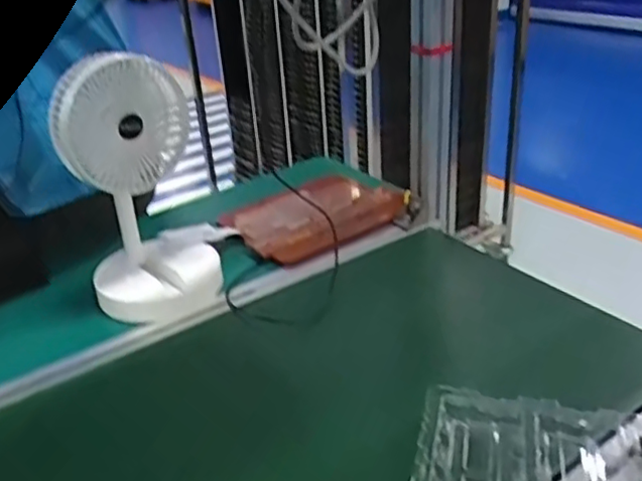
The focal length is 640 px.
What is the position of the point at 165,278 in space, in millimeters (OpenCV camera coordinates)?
(-205, 50, 848)

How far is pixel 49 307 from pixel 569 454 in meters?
0.729

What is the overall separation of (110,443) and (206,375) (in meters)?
0.117

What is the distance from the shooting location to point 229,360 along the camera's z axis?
71.7cm

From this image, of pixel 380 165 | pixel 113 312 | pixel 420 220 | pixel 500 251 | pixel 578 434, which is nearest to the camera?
pixel 578 434

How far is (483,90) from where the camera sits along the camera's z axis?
4.980ft

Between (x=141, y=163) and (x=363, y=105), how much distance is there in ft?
2.617

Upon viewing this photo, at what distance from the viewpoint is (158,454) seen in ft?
2.124

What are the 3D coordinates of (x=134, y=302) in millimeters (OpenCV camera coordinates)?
(-230, 76, 790)

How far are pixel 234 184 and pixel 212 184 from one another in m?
0.091

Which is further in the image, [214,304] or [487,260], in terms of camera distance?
[487,260]

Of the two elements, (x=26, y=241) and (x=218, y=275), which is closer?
(x=218, y=275)

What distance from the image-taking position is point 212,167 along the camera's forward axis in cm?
241.5

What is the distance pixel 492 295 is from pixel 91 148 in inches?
22.21

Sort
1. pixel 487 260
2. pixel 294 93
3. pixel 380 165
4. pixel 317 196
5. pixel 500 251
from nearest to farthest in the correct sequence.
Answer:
pixel 487 260 < pixel 317 196 < pixel 380 165 < pixel 294 93 < pixel 500 251

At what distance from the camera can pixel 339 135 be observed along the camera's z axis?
1.693 meters

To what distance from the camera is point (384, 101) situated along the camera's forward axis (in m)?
1.421

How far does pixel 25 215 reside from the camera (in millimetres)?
929

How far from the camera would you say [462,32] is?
4.618 ft

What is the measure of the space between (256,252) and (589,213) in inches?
84.59

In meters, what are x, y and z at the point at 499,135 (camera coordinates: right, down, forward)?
(0.472, -0.279, 1.697)

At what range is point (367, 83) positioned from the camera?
1427 millimetres

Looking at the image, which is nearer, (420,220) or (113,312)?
(113,312)
